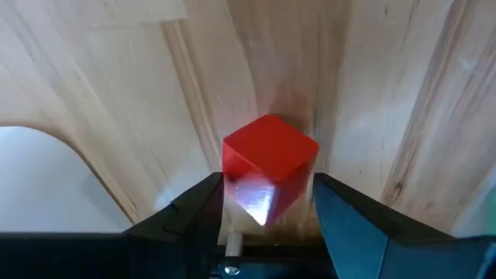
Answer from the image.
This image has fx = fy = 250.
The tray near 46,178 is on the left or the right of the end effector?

left

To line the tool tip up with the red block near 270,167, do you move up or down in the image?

up

